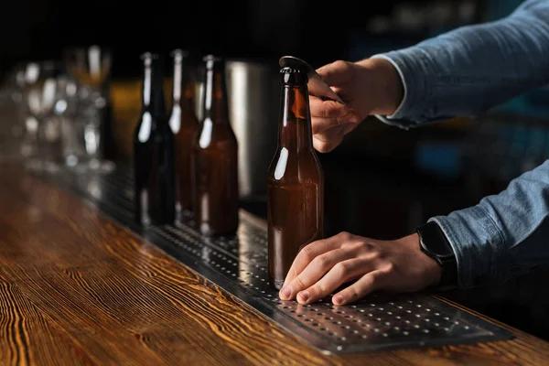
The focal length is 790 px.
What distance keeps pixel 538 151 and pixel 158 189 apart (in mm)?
1782

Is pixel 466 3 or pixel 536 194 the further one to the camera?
pixel 466 3

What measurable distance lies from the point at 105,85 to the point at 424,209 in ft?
3.48

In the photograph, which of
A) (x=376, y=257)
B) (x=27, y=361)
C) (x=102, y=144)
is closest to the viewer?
(x=27, y=361)

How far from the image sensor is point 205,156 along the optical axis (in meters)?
1.26

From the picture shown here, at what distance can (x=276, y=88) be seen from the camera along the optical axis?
2.04 meters

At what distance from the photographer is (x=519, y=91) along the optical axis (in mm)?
1374

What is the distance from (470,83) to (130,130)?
1.91m

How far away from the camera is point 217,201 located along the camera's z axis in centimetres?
127

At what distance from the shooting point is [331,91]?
0.99m

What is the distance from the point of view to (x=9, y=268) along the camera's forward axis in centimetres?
112

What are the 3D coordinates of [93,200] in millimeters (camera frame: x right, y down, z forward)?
(-377, 37, 1645)

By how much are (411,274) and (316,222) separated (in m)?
0.13

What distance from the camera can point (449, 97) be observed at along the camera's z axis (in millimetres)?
1324

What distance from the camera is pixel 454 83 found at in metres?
1.31

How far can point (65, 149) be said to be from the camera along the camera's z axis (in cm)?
213

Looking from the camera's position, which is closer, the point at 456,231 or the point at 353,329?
the point at 353,329

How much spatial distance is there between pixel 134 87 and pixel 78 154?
1.73 meters

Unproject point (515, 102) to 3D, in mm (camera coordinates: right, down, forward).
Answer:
(1043, -346, 3408)

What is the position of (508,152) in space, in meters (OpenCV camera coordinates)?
(0.85, -0.11, 2.86)

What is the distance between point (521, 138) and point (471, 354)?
2669 mm

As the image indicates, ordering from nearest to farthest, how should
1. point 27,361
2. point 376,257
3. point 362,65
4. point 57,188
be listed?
point 27,361, point 376,257, point 362,65, point 57,188

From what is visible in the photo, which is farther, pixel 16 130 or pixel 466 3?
pixel 466 3
